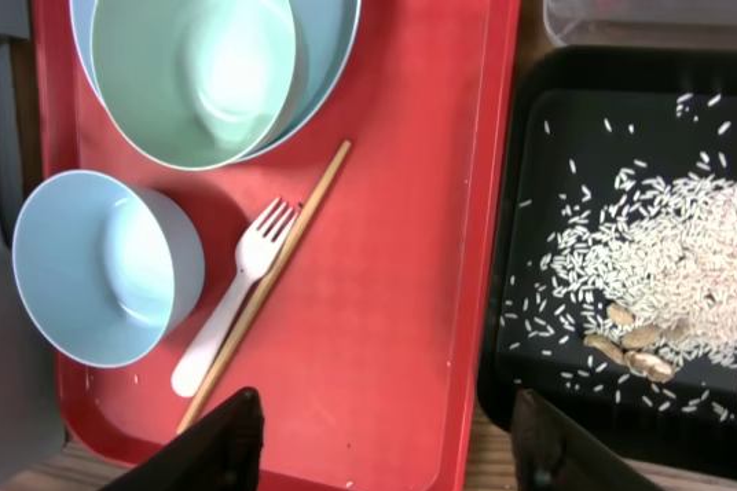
Operator check: the bowl at (x=107, y=255) left or right of TCP? -> Left
Operator check: the red serving tray at (x=358, y=352) left or right of TCP? -> Left
Operator check: the black tray at (x=587, y=84) left or right of TCP? -> Right
Based on the hand-eye camera, up or down to aim at the black tray at (x=587, y=84)? -> Up
In the approach direction, what's the distance between the fingertips and the bowl at (x=107, y=255)? Roughly is fine. -> 0.20 metres
How far in front of the tool tip does the black tray at (x=587, y=84) sit along the approach axis, ignoring sideways offset? Roughly is fine. -> 0.16 metres
